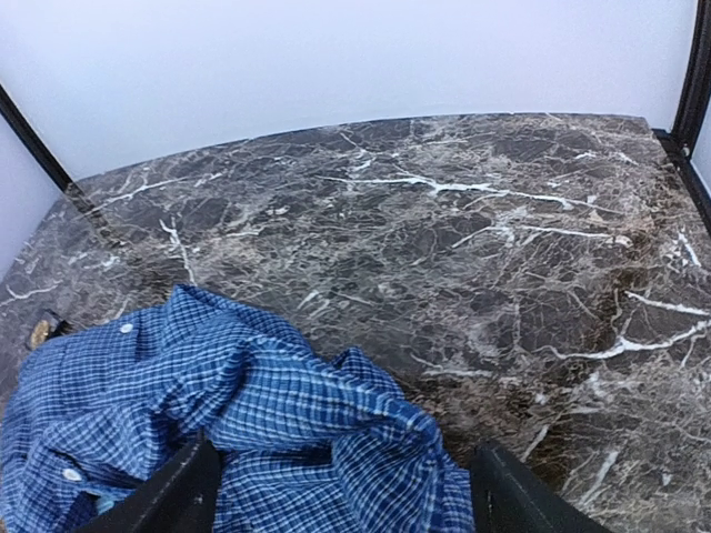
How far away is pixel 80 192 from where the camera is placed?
0.658 m

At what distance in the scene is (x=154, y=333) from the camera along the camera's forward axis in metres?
0.323

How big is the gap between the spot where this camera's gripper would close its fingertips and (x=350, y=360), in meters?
0.154

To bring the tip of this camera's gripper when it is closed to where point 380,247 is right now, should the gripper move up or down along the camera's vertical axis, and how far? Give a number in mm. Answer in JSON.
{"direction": "up", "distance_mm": 70}

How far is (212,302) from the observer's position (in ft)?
1.124

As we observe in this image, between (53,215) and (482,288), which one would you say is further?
(53,215)

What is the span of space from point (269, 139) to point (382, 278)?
0.319 metres

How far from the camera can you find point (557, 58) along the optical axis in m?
0.353

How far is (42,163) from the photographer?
0.669 meters

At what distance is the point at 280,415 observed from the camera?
0.497ft

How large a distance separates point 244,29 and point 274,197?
9.07 inches

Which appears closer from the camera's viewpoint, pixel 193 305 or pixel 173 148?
pixel 193 305

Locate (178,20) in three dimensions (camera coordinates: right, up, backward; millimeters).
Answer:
(-229, 338, -410)

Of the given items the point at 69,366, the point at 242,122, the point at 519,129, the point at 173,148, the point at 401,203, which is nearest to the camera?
the point at 69,366

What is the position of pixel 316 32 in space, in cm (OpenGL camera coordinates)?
(-3.6, 28.7, -40.4)

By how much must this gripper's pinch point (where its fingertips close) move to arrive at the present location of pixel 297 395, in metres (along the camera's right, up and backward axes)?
(-0.020, 0.001, -0.052)

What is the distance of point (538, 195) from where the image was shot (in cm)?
33.0

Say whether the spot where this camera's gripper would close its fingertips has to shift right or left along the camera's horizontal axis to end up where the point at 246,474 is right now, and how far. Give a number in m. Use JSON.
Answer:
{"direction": "left", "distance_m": 0.056}

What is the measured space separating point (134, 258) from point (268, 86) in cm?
29.3

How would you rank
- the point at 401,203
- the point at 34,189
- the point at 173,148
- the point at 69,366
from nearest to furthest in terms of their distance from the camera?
the point at 69,366 → the point at 401,203 → the point at 173,148 → the point at 34,189

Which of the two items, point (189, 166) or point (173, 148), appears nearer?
point (189, 166)

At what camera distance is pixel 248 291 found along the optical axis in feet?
1.158

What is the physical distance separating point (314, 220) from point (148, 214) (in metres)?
0.278

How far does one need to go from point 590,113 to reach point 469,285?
0.315 metres

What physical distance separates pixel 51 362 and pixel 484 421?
36.9cm

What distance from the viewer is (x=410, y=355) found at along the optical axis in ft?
0.888

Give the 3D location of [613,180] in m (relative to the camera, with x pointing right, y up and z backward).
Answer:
(0.275, 0.089, -0.316)
